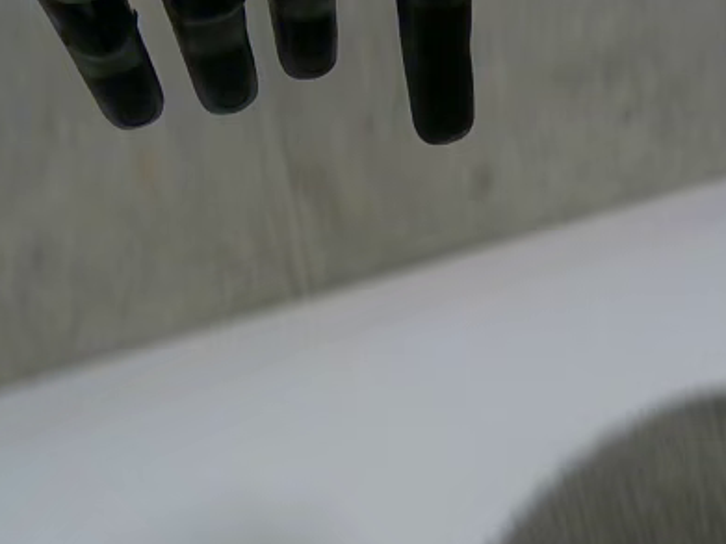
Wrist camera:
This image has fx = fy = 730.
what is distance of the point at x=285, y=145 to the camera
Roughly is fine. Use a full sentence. The point at x=285, y=145 is at a depth of 27 in.
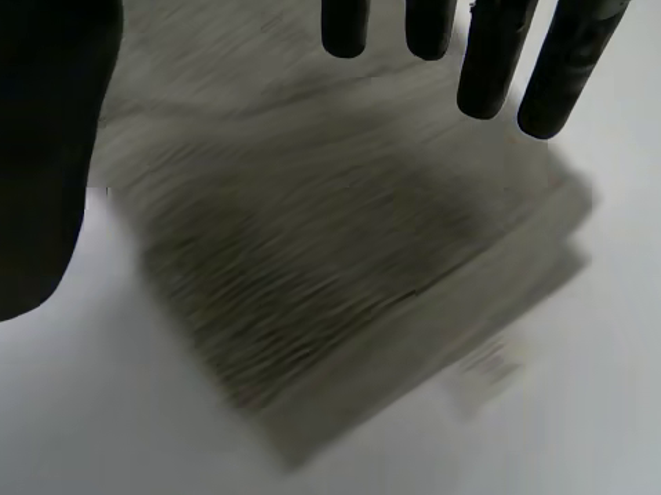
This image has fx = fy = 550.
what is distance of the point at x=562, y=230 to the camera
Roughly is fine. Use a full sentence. The point at x=562, y=230 is at a depth of 10 in.
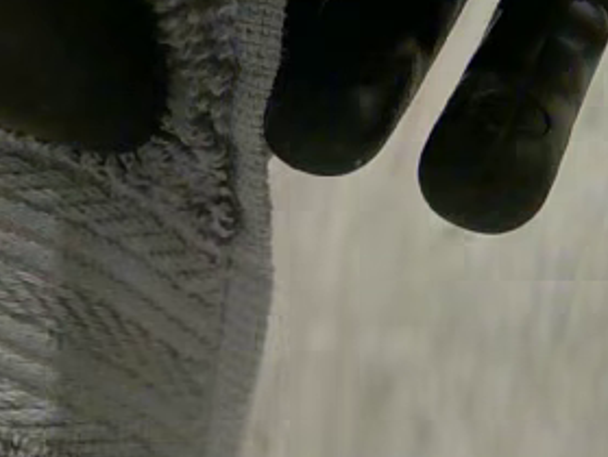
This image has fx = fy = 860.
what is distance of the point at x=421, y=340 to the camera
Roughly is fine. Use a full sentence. The point at x=421, y=340 is at a depth of 21 in.
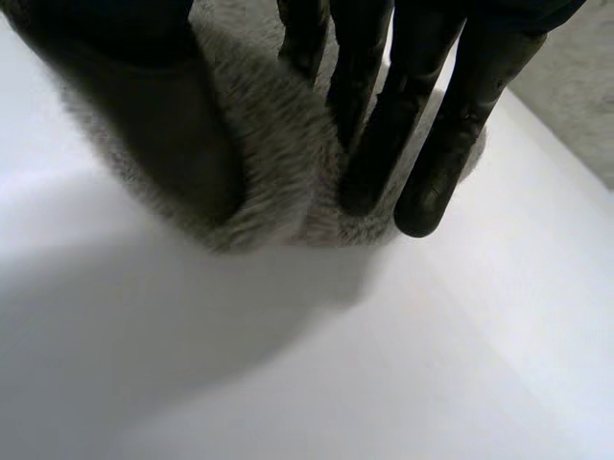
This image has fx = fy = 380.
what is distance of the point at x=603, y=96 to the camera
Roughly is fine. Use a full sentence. The point at x=603, y=96 is at a depth of 21 in.
